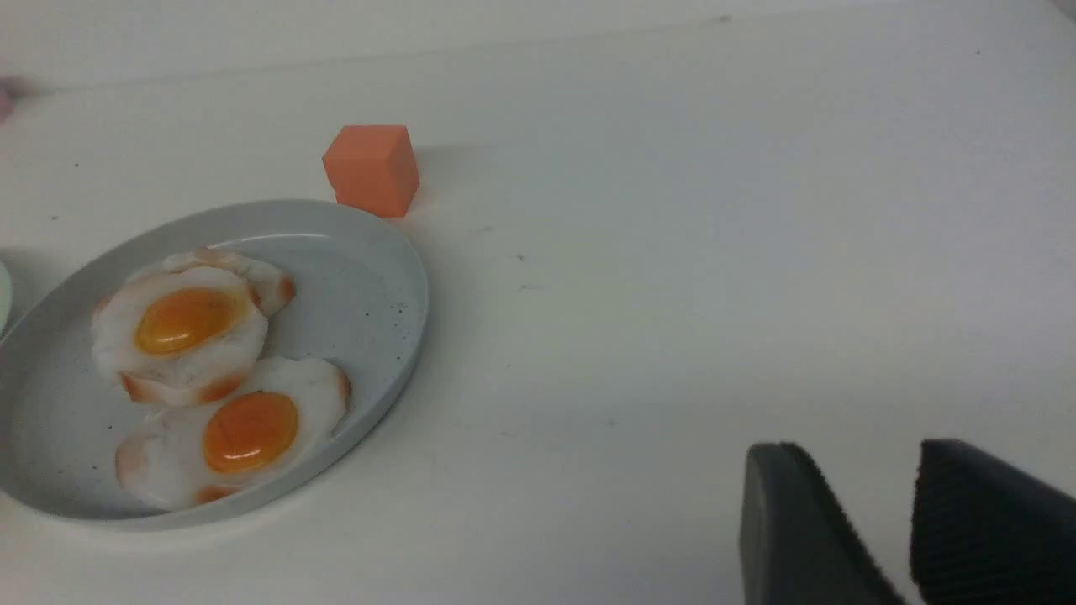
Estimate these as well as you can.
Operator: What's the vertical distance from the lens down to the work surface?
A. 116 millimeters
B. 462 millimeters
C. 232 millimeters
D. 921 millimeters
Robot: C. 232 millimeters
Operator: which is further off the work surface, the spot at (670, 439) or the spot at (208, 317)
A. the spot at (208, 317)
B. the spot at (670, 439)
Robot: A. the spot at (208, 317)
